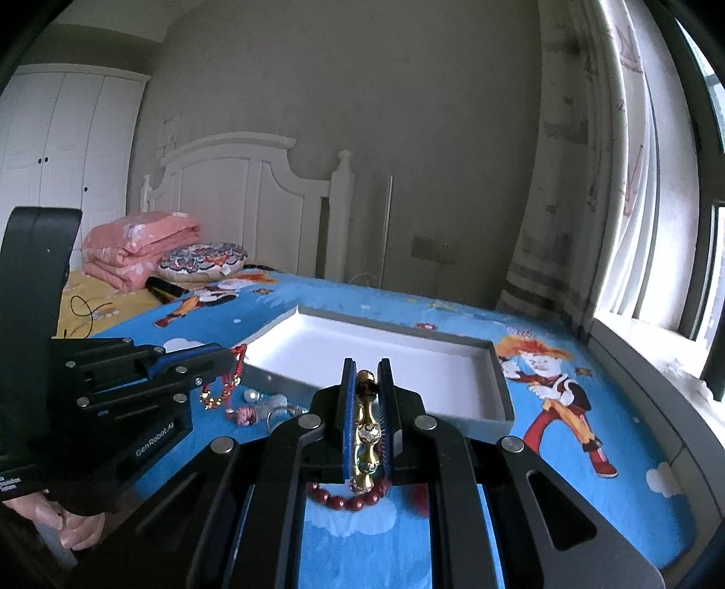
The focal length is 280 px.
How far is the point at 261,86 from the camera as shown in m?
1.04

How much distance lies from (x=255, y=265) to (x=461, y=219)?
87.2 cm

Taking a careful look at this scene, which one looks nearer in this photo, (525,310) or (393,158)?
(525,310)

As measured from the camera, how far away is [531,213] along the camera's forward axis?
69.8 cm

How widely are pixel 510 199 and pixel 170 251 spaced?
1.34 metres

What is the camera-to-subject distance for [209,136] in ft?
3.70

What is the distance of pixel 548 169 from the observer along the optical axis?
0.62 m

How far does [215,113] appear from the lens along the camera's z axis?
1136mm

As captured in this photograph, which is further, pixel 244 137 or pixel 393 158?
pixel 244 137

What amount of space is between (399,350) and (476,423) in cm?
18.0

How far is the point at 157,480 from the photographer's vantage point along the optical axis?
0.14 metres

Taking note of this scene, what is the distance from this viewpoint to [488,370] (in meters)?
0.33

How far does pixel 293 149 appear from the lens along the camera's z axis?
1073 millimetres

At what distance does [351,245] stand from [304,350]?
811mm

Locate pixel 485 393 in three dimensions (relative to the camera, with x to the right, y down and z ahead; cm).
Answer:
(14.1, 10.7, 29.1)

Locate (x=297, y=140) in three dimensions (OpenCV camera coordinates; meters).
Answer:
(-0.292, -0.704, 1.058)

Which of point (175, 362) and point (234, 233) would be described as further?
point (234, 233)

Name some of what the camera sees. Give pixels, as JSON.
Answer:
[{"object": "gold bangle", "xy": [367, 428]}, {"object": "box", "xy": [376, 351]}, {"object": "red cord bracelet", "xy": [227, 385]}]
